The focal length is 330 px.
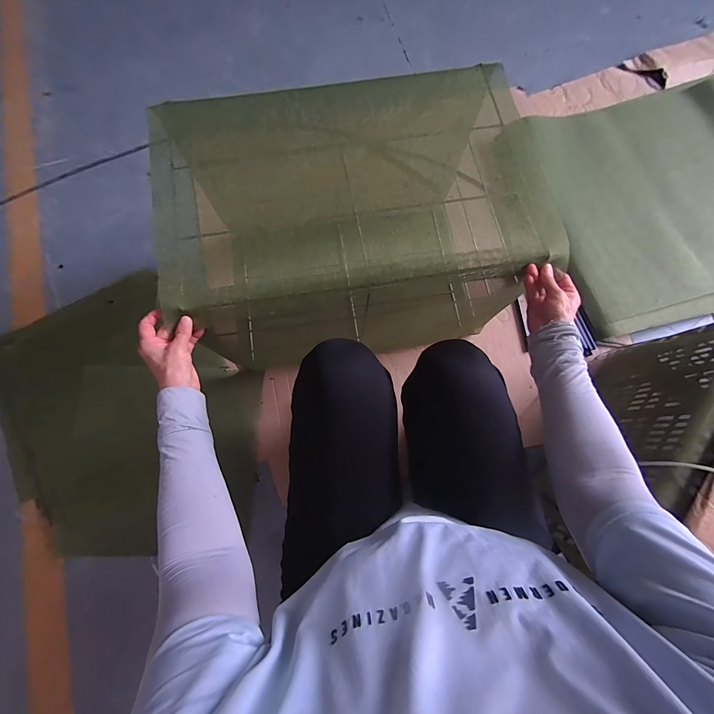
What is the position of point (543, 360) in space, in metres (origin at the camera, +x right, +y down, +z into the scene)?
(0.270, 0.004, 0.484)

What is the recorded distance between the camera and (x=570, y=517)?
0.37 metres

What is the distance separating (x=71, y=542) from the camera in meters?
0.78

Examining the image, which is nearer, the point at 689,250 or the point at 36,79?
the point at 689,250

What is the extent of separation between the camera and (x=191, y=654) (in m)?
0.23

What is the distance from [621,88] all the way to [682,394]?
3.421 ft

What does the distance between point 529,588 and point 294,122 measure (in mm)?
694

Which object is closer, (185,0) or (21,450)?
(21,450)

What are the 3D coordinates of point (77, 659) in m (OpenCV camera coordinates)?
(-0.582, 0.630, 0.697)

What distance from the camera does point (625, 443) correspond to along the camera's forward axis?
390 millimetres

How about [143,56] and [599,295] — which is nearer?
[599,295]

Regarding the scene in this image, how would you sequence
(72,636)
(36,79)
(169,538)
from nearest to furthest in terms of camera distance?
1. (169,538)
2. (72,636)
3. (36,79)

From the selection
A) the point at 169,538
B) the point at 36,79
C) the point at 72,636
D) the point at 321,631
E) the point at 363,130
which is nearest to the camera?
the point at 321,631

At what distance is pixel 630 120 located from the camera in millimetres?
995

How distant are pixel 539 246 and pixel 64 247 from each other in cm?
121.6

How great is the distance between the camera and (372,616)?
0.26 meters

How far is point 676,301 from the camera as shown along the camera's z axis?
0.85 meters

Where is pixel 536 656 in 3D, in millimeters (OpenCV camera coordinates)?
(117, 196, 219)

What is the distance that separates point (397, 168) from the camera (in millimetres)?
547

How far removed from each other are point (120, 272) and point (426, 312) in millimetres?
888

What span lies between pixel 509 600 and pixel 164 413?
420 millimetres

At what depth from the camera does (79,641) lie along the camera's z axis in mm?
709

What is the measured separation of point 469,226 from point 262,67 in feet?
3.55
